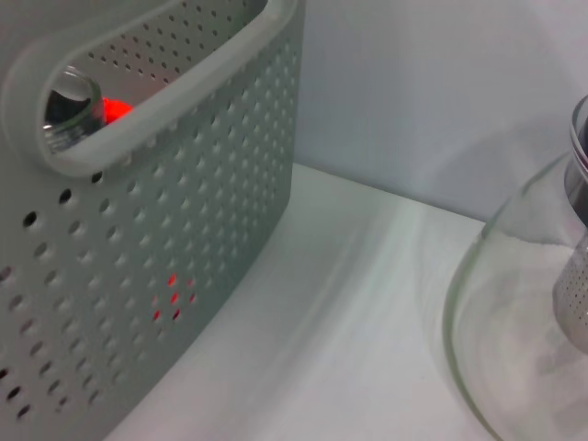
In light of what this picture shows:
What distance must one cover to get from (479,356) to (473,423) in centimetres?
3.1

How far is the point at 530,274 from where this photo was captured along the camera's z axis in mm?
267

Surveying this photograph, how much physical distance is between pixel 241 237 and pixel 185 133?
3.24 inches

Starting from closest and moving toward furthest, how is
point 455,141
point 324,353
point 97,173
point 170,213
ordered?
1. point 97,173
2. point 170,213
3. point 324,353
4. point 455,141

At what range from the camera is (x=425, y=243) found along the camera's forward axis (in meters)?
0.294

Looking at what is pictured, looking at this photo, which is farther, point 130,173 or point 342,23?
point 342,23

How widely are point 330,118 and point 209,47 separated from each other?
0.075 meters

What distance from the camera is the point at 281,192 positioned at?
10.97 inches

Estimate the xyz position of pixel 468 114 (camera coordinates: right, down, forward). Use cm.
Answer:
(8.2, -5.3, 27.2)

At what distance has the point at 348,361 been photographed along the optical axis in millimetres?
239

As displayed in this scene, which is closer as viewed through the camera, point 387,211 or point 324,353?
point 324,353

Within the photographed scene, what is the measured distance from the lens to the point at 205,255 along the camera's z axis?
0.215 m

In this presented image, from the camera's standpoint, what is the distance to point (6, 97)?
0.355ft

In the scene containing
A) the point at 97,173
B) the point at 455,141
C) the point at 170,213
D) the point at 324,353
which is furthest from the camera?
the point at 455,141

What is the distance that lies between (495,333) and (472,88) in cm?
11.3

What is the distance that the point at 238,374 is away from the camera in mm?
233

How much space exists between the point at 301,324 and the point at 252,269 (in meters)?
0.041

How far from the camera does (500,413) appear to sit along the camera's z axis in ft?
0.724

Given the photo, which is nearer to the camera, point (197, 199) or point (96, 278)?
point (96, 278)

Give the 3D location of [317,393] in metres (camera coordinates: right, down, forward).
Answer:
(0.007, 0.069, 0.227)

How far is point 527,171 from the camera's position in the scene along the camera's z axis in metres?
0.278

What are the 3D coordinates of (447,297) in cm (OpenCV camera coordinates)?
(7.1, 3.5, 26.6)

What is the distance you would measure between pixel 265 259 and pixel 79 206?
14.9cm
